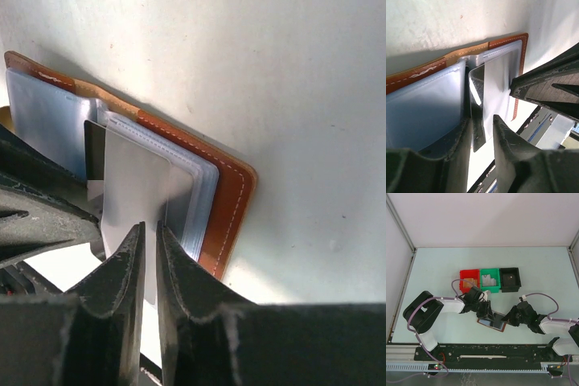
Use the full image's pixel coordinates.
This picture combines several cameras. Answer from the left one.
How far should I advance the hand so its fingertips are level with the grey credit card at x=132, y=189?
1.9 cm
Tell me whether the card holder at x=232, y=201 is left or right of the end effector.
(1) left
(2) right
2
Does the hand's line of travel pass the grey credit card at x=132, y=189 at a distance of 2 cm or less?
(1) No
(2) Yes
2
